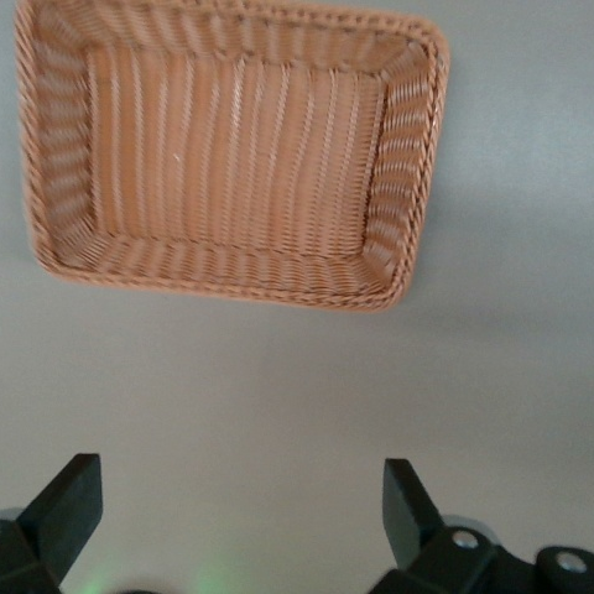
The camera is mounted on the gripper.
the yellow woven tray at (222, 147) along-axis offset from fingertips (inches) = 12.2
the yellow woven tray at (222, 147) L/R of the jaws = left
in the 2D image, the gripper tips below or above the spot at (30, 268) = below
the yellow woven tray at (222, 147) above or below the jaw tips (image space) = above
